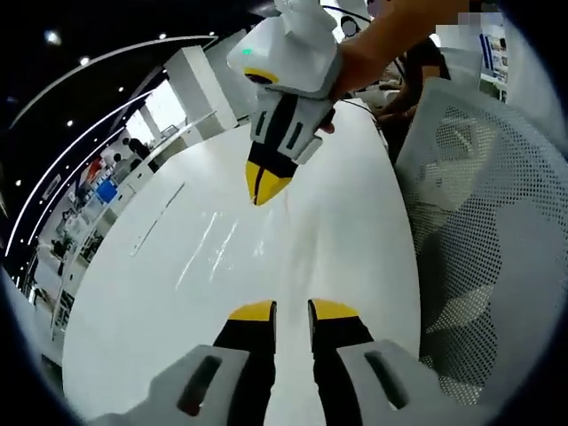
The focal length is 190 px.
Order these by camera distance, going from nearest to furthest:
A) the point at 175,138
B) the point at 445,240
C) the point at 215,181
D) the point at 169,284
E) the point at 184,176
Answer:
the point at 445,240 → the point at 169,284 → the point at 215,181 → the point at 184,176 → the point at 175,138

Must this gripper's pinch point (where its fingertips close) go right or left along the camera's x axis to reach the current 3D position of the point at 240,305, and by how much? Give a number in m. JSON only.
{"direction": "left", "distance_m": 0.055}

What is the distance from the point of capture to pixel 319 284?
189 millimetres

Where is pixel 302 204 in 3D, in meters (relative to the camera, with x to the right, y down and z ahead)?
(0.020, -0.015, 0.286)

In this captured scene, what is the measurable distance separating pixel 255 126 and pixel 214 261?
19.7 centimetres

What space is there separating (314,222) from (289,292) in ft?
0.331

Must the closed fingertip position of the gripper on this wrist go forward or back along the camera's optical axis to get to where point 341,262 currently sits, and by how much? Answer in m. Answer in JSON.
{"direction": "forward", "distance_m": 0.074}

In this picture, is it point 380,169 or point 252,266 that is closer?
point 252,266

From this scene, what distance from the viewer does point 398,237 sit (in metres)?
0.192

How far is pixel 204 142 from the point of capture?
0.902 meters

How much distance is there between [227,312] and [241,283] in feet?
0.140

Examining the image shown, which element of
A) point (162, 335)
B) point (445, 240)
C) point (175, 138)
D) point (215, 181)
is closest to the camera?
point (445, 240)

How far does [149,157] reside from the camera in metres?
2.519

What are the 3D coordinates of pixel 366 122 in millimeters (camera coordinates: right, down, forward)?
(208, -249, 435)

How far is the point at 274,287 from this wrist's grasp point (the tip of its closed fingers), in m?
0.086

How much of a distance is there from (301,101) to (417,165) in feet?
0.671

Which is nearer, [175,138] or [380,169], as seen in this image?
[380,169]

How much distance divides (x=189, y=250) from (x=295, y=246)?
19.7 cm

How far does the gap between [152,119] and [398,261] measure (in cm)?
688.2

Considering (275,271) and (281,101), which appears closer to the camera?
(281,101)

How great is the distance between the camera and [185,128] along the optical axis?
2919mm

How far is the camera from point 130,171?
2469 millimetres

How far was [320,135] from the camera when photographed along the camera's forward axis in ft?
1.468

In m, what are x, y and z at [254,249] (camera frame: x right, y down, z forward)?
(-0.048, 0.049, 0.253)

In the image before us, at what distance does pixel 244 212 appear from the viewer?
12.59 inches

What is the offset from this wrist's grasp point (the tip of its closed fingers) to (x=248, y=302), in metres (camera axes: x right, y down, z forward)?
(-0.044, 0.051, 0.073)

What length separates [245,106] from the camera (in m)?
4.103
